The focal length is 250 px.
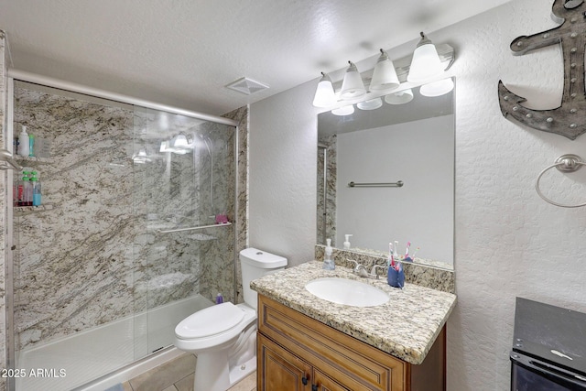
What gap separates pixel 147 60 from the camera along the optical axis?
1.58 metres

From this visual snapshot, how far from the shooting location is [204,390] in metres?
1.59

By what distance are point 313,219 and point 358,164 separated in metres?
0.51

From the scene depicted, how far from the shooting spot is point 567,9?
0.93 metres

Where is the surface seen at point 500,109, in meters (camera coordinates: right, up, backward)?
(0.90, 0.38, -1.08)

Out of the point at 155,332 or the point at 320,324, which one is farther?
the point at 155,332

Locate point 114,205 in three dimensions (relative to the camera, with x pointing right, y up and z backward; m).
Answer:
(-1.67, -0.09, -2.32)

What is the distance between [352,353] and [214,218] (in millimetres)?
1845

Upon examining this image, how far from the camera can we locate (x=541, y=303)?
97 centimetres

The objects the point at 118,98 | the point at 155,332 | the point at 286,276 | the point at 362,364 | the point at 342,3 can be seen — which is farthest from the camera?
the point at 155,332

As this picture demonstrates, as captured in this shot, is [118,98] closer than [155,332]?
Yes

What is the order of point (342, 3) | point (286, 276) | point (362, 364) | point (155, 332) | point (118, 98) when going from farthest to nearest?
point (155, 332) > point (118, 98) > point (286, 276) > point (342, 3) > point (362, 364)

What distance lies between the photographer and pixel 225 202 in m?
2.51

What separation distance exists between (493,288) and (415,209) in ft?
1.57

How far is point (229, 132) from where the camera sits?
2447 millimetres

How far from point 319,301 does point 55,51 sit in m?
2.05

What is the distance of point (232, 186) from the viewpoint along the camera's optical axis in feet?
8.20

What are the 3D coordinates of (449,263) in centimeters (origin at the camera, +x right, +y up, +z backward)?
(77, -34, -123)

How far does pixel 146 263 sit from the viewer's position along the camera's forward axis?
7.48 ft

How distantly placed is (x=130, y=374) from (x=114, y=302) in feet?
2.52

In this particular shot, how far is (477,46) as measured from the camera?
114cm

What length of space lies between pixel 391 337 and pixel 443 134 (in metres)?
0.99

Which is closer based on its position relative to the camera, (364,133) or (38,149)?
(364,133)
